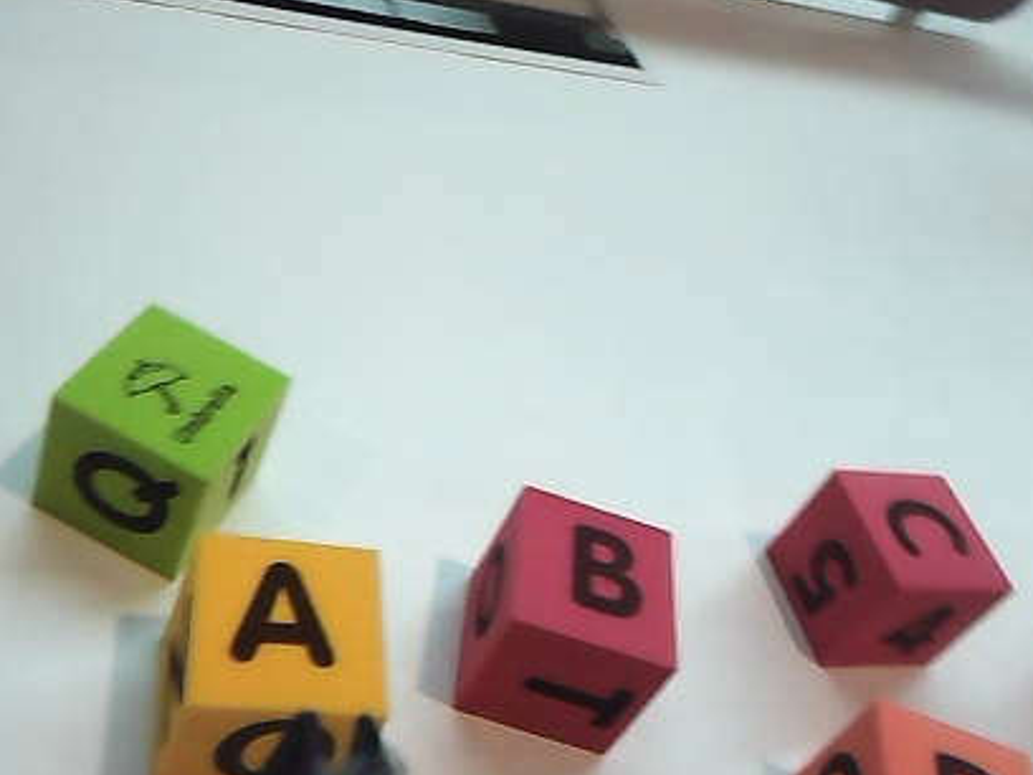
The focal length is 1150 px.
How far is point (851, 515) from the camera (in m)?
0.403
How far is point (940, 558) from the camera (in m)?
0.396
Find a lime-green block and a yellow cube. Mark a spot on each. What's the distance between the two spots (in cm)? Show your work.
Lime-green block: at (160, 424), depth: about 32.8 cm
Yellow cube: at (274, 636), depth: about 29.0 cm
Gap in the image plane: about 6.2 cm
Depth gap = 32.8 - 29.0 = 3.8 cm
Total distance = sqrt(gap in the image plane^2 + depth gap^2) = sqrt(6.2^2 + 3.8^2) = 7.3 cm
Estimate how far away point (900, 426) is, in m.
0.535
